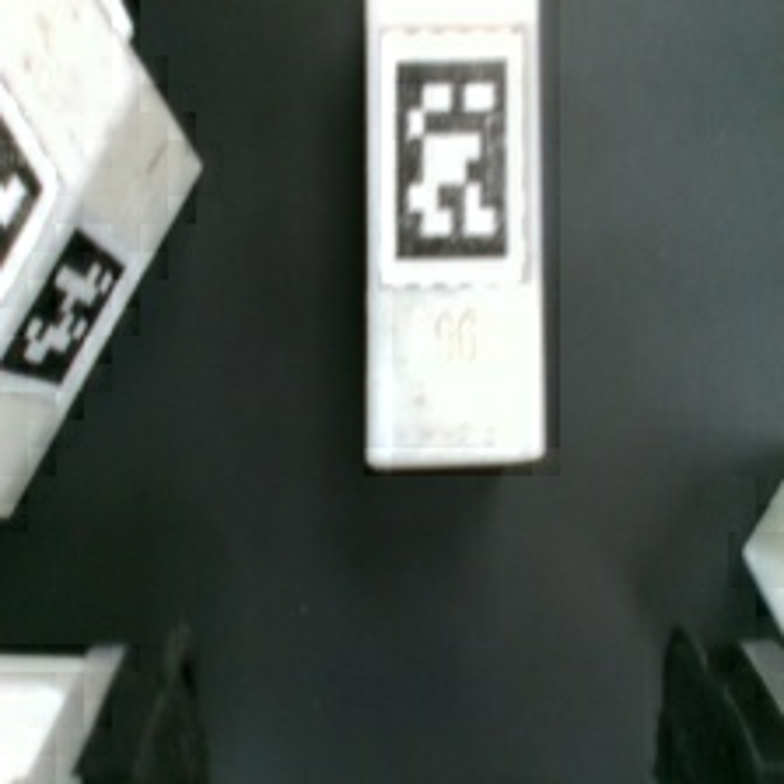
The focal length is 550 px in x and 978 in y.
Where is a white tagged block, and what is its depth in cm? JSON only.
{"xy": [456, 309], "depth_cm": 9.6}
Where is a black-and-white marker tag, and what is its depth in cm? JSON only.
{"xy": [71, 299], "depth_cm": 10.9}
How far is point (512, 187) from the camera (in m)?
0.10
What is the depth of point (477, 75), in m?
0.10
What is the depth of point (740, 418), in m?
0.12
